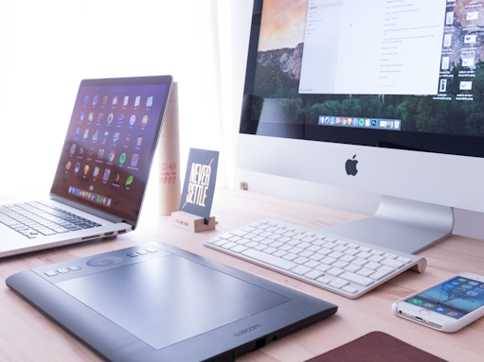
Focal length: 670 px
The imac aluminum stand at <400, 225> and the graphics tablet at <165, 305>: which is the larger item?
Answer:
the graphics tablet
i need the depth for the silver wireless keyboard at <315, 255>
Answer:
0.876 m
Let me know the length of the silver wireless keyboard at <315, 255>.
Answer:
0.282 m
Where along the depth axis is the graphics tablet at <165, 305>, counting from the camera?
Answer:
0.743 m
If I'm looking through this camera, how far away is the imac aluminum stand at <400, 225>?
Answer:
1.027 m
